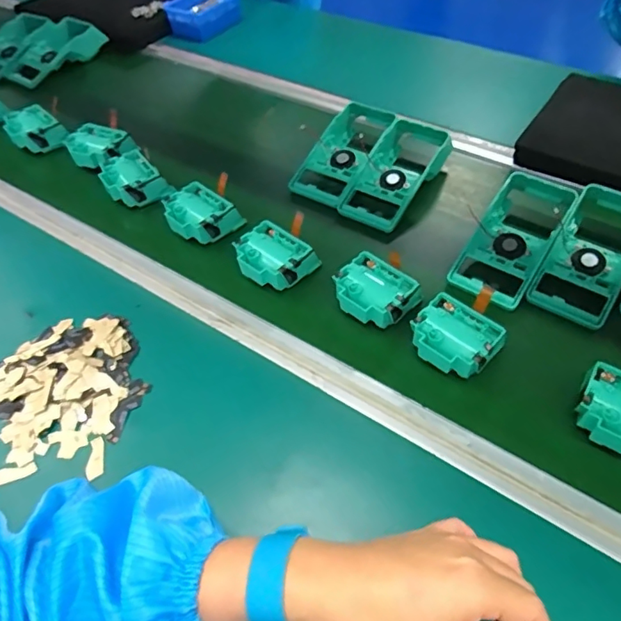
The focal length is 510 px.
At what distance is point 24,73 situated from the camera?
37.84 inches

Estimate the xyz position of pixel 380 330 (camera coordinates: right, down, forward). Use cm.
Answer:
(7.2, 2.1, 52.7)

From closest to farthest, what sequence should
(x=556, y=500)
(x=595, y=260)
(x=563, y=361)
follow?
(x=556, y=500)
(x=563, y=361)
(x=595, y=260)

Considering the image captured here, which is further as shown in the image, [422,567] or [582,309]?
[582,309]

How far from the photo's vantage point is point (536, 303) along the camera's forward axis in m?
0.545

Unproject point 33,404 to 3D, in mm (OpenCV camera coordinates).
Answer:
(-259, 88, 480)

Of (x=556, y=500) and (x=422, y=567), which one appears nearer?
(x=422, y=567)

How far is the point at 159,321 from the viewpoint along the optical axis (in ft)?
1.804

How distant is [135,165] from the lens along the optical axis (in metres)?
0.679

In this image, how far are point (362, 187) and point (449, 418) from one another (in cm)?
32.7

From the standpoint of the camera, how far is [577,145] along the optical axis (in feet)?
2.243

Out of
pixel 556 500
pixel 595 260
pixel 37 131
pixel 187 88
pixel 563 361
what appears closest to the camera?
pixel 556 500

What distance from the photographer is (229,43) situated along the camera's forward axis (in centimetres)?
105.1

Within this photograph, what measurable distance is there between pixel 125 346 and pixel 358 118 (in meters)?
0.474

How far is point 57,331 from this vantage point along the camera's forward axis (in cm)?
54.0

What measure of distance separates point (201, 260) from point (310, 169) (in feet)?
0.657

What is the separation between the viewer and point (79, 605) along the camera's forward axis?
0.923ft

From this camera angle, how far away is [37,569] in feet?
0.953

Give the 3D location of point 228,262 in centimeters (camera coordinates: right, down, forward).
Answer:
(-9.6, -5.7, 60.6)

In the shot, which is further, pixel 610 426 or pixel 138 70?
pixel 138 70

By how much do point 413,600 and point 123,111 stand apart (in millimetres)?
809

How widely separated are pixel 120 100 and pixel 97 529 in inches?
29.79

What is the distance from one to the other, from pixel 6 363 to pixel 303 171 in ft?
1.391
